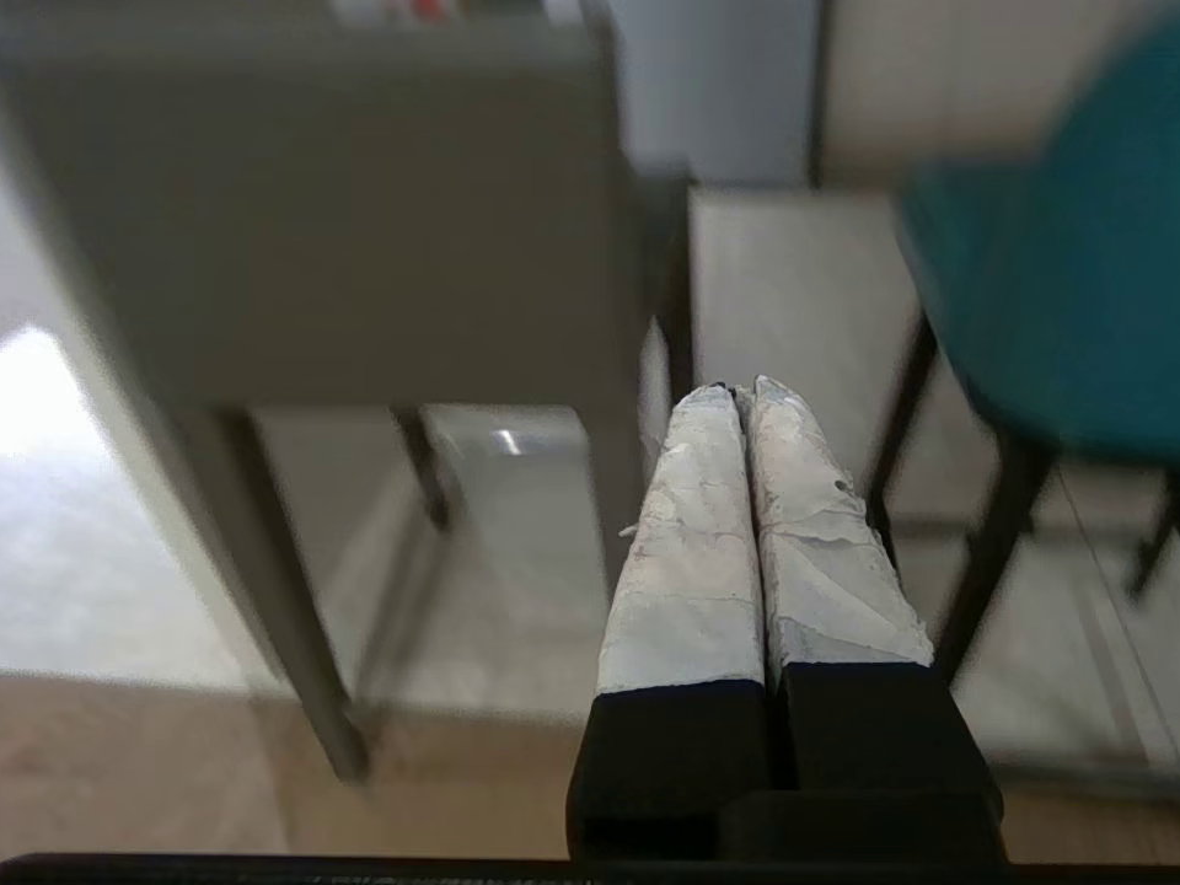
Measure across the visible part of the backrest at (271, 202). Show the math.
Actual size: about 36.6 cm
Opposite edges: (42, 202), (627, 202)
Size in pixels = 627 - 42 = 585 px
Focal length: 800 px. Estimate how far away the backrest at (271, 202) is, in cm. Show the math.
Distance = focal length * actual size / size in pixels = 800 * 36.6 / 585 = 50.1 cm
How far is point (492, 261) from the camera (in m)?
0.496
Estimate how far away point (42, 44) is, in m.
0.428
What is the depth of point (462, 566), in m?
1.188
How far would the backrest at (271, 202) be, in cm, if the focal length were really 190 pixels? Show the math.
Distance = focal length * actual size / size in pixels = 190 * 36.6 / 585 = 11.9 cm
